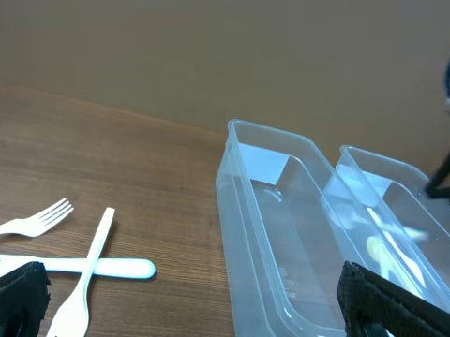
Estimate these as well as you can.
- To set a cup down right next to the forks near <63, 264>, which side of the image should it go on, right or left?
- Left
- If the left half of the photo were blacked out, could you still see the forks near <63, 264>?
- No
